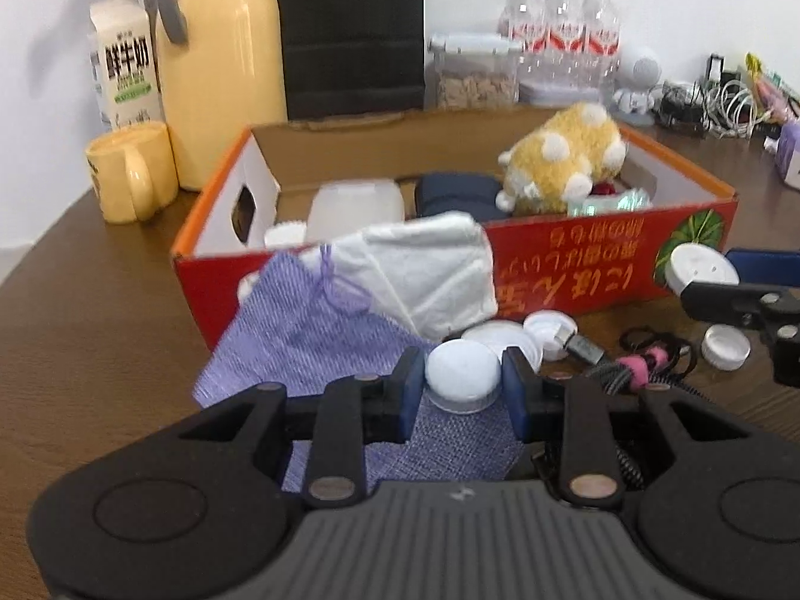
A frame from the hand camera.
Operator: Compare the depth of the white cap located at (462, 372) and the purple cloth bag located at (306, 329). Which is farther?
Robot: The purple cloth bag is farther.
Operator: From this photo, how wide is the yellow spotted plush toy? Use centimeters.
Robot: 5.7 cm or so.
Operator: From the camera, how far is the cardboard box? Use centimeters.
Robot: That's 22.7 cm.
